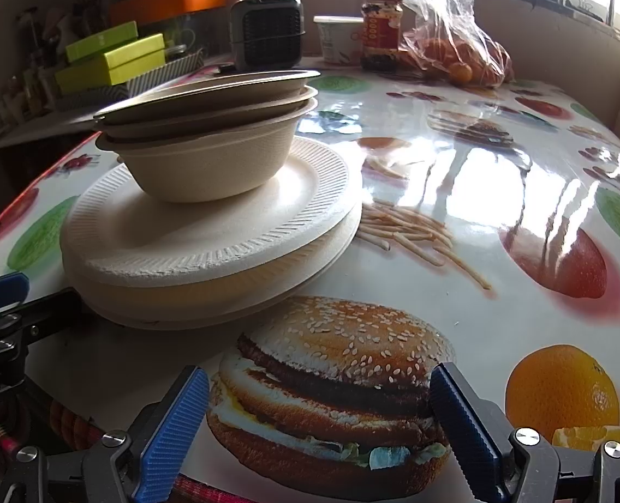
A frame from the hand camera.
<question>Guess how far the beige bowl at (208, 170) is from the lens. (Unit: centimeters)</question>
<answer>~15.2 cm.</answer>
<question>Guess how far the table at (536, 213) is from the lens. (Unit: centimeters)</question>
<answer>~19.3 cm.</answer>
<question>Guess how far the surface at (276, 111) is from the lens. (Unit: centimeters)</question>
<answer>~14.1 cm.</answer>
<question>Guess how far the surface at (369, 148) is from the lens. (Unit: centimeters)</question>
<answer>~25.9 cm.</answer>
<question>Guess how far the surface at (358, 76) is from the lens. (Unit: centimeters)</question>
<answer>~45.0 cm.</answer>
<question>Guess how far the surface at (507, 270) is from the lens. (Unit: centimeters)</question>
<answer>~15.5 cm.</answer>
